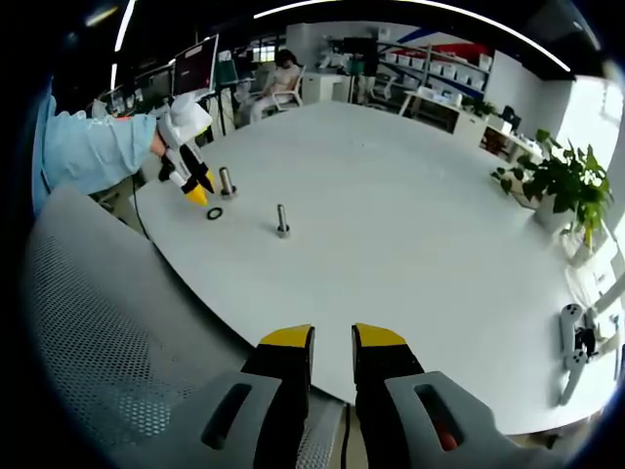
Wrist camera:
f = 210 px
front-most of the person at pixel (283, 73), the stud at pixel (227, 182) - the stud
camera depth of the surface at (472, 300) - 257 millimetres
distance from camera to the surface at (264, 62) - 2985 millimetres
